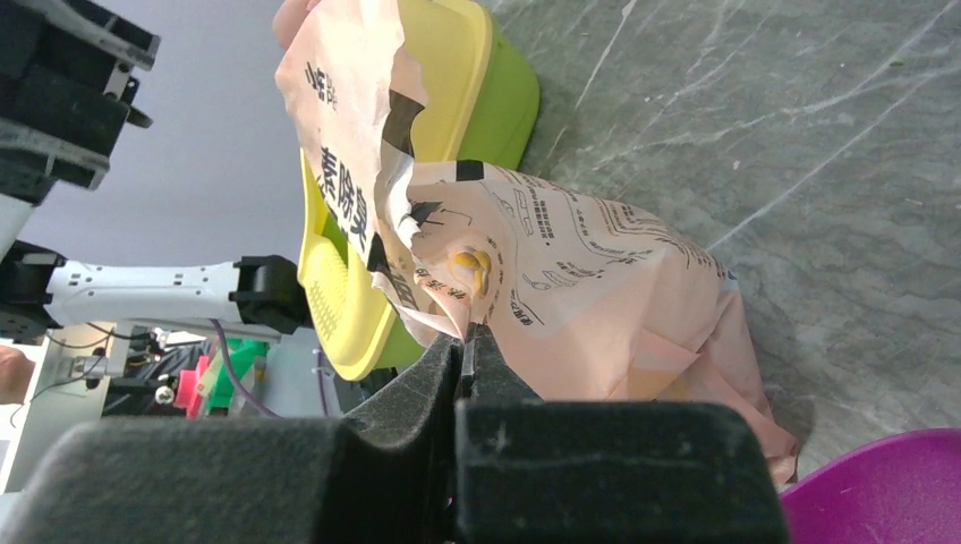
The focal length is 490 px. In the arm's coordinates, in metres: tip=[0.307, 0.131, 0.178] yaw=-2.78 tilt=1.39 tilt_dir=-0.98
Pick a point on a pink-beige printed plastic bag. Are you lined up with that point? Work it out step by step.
Pink-beige printed plastic bag: pixel (609, 305)
Spot straight below the gripper: (544, 347)
Error right in the picture ≈ 0.012 m
Error up in the picture ≈ 0.017 m
Picture right, in the arm's axes = (cos(yaw), sin(yaw)) = (cos(-2.78), sin(-2.78)) = (-0.935, -0.354)
Picture up, in the arm's axes = (-sin(yaw), cos(yaw)) = (0.354, -0.935)
Move = error right × picture right + error up × picture up = 0.012 × (-0.935, -0.354) + 0.017 × (0.354, -0.935) = (-0.005, -0.020) m
Goal = tip + move = (0.307, 0.131) + (-0.005, -0.020) = (0.302, 0.111) m
Length of the move = √((-0.005)² + (-0.020)²) = 0.021 m
Lined up (within 0.02 m)? 0.021 ≥ 0.02, so no
